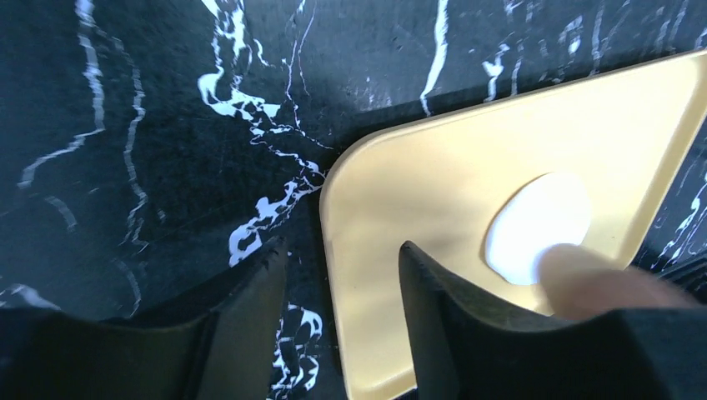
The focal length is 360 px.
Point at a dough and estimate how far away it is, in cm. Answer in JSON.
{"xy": [544, 220], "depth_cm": 26.1}
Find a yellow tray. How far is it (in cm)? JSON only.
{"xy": [425, 178], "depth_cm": 19.6}
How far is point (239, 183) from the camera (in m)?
0.154
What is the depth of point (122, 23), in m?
0.111
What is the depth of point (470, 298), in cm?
8.5
